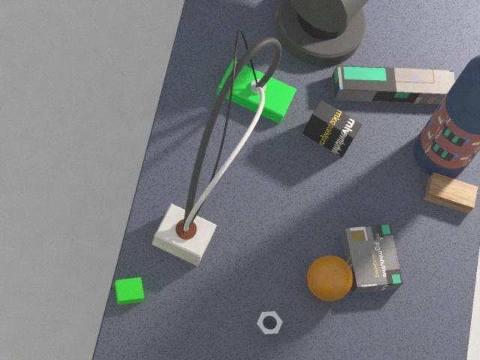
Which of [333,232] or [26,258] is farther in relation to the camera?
[26,258]

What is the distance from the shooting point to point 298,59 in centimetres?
186.5

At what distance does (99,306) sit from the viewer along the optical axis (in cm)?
247.9

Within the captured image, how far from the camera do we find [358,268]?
1711 mm

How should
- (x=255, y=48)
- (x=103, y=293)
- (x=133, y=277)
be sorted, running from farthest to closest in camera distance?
(x=103, y=293) → (x=133, y=277) → (x=255, y=48)

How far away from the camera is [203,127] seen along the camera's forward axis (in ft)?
5.883

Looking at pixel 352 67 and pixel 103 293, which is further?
pixel 103 293

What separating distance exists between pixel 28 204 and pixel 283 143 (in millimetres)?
910

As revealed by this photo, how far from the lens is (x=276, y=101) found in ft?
5.912

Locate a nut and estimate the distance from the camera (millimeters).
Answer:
[271,317], 1676 millimeters

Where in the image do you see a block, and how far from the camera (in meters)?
[451, 193], 1.791 meters

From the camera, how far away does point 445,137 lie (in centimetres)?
172.5

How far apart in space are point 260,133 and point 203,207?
0.154 metres

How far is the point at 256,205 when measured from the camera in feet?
5.758

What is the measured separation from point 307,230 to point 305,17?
32.1cm

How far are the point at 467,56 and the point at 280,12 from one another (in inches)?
12.56

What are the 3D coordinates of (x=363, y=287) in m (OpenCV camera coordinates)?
(0.177, 0.154, 1.704)

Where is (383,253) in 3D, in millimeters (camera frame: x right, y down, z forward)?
(209, 107, 1727)

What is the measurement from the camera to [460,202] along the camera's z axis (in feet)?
5.861
